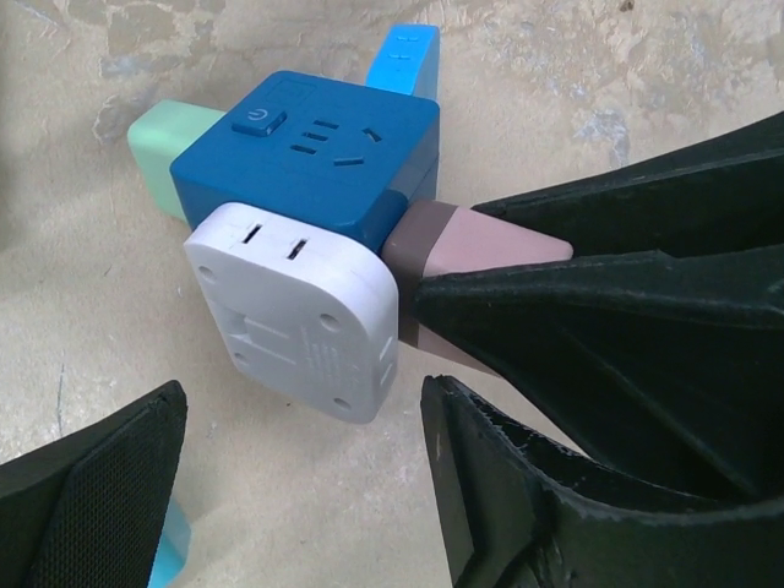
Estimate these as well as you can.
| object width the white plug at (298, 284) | 0.057 metres |
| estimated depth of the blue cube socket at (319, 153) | 0.138 metres |
